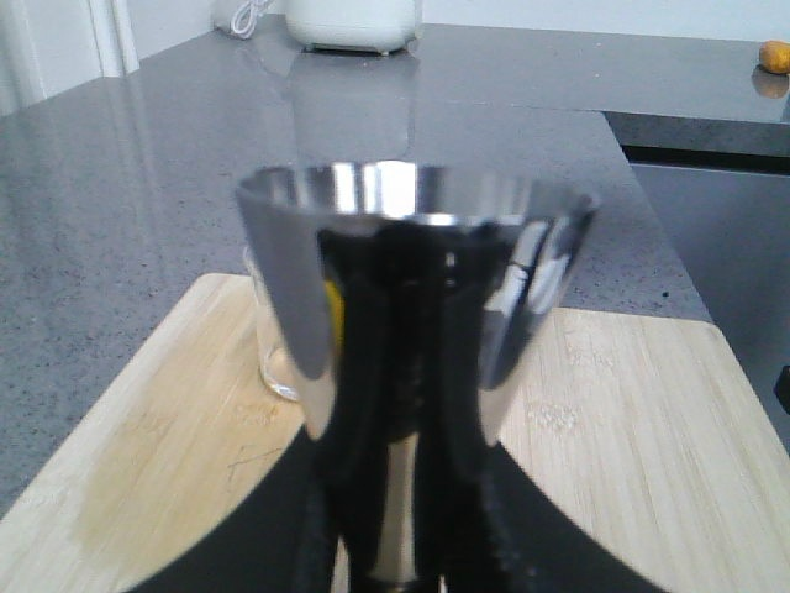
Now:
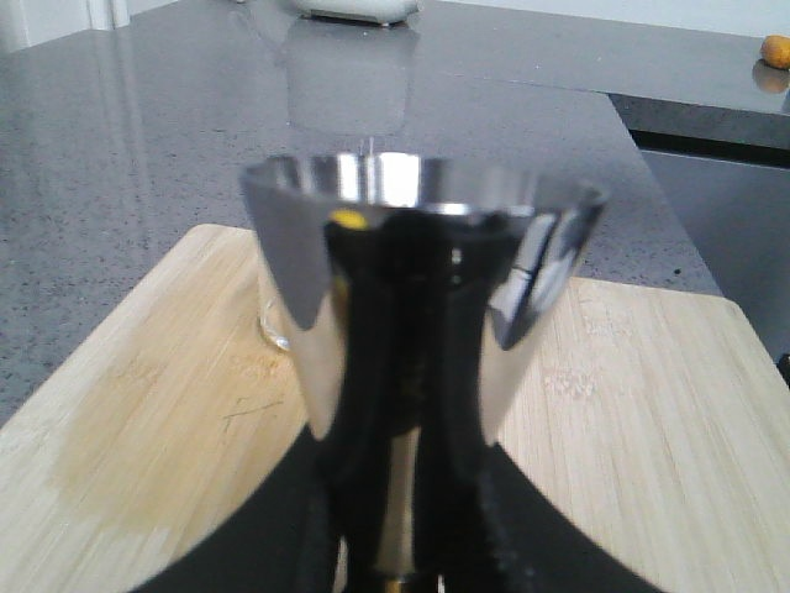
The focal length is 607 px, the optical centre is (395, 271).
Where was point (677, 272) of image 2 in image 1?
[665, 295]
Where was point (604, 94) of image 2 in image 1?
[599, 113]
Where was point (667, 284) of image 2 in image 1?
[653, 309]
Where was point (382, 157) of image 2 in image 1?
moved
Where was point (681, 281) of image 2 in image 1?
[669, 304]
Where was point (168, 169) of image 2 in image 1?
[177, 217]
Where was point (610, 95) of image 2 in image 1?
[605, 114]
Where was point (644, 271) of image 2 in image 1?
[633, 296]
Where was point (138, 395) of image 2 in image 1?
[151, 448]
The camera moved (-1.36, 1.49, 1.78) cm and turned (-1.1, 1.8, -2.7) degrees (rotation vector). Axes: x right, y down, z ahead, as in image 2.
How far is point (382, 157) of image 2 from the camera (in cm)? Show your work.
In image 1: it moved, so can't triangulate
Estimated depth ≈ 13.0 cm
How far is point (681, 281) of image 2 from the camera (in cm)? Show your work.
In image 1: (669, 304)
Lens distortion: small
Without the rotation = (669, 304) rotated by (1.1, -1.8, 2.7) degrees = (645, 304)
Parallax in x = 645 - 681 = -36 px
Pixels from centre = 645 - 395 = 250 px
Depth = (focal length · move right - pixels from centre · move ahead) / parallax = (607 · (-1.36) - 250 · 1.78) / (-36) = (-825.52 - 445) / (-36) = -1270.52 / (-36) = 35.3 cm
